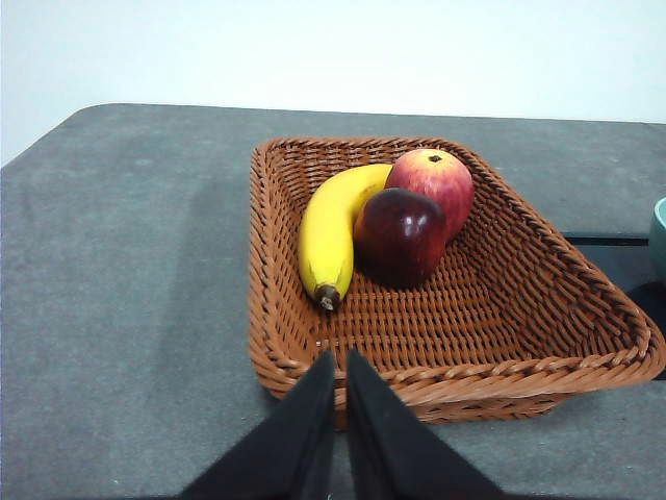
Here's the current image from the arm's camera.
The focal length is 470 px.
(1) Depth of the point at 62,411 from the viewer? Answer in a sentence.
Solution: It's about 24.4cm away.
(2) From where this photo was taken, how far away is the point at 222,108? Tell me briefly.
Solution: Somewhere near 70.8cm.
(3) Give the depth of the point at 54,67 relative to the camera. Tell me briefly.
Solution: 65.8cm from the camera.
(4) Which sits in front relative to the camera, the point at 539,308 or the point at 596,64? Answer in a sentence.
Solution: The point at 539,308 sits closer.
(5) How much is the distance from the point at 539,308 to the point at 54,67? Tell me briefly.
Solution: ~69.9cm
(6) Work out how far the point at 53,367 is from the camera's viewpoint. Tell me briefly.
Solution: Somewhere near 26.9cm.
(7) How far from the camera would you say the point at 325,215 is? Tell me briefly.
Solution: Estimated at 33.3cm.
